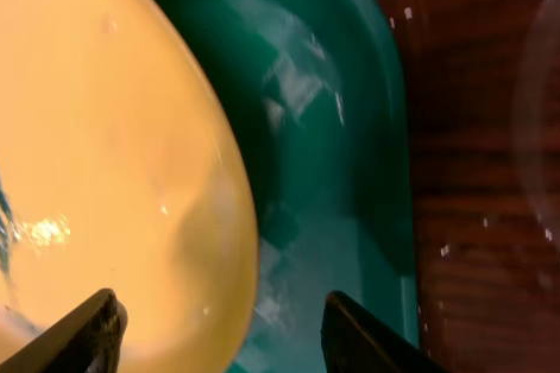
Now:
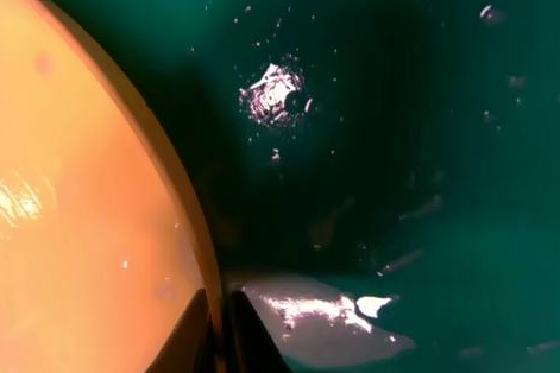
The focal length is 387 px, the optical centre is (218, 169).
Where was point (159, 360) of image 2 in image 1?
on the gripper
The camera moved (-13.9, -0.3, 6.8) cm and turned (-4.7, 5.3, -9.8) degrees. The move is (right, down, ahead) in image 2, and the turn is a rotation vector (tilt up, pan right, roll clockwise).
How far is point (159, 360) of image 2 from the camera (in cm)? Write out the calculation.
Same point in image 1: it moves with the camera, so can't triangulate
Depth ~ 6.1 cm
